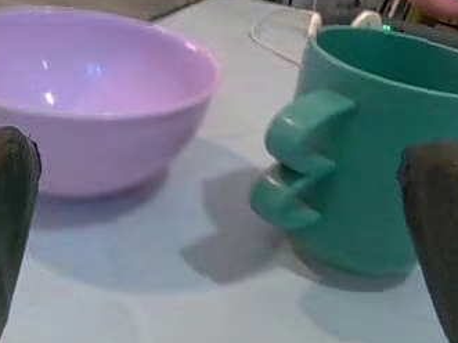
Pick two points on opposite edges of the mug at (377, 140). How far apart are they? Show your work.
Real size ~ 11.0 cm
Endpoints: (325, 263), (423, 37)
Size in pixels = sqrt((423 - 325)**2 + (263 - 37)**2) = 246 px
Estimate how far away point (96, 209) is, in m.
0.27
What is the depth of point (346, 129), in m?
0.20
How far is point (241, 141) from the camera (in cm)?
34.5
